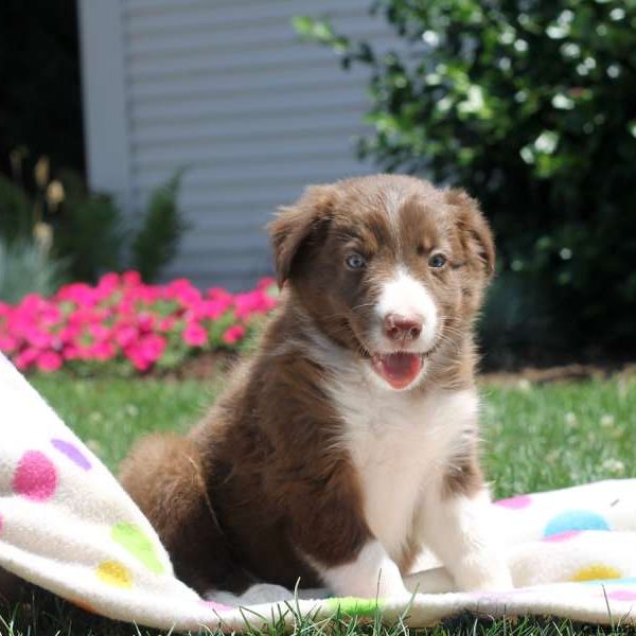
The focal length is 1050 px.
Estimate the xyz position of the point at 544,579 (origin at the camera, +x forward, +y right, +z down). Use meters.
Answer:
(3.22, 0.69, 0.80)

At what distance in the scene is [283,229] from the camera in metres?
3.18

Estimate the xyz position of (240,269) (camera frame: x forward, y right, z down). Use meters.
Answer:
(11.95, -0.88, -0.55)

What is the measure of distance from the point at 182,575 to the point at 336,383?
0.77m

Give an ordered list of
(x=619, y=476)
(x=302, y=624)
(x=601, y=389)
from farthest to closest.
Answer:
(x=601, y=389) → (x=619, y=476) → (x=302, y=624)

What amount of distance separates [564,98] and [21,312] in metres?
4.66

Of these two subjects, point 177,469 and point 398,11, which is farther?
point 398,11

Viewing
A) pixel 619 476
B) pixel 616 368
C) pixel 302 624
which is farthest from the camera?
pixel 616 368

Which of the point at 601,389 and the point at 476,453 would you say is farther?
the point at 601,389

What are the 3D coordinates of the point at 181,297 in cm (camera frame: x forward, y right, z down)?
(908, -117, -18)

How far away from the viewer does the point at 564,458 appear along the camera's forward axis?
4.56 metres

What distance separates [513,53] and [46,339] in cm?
425

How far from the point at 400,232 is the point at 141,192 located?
1003 cm

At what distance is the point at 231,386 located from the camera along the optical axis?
11.7 ft

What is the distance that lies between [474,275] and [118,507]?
1255 millimetres

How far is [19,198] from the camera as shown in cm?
1192

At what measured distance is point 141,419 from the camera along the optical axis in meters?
6.07

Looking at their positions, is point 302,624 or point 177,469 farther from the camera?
point 177,469

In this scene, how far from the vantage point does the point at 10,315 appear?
883 centimetres

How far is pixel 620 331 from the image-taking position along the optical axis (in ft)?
26.3

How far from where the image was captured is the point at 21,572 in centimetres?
261

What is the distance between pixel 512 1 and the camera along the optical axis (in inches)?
307

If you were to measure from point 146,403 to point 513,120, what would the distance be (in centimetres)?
331
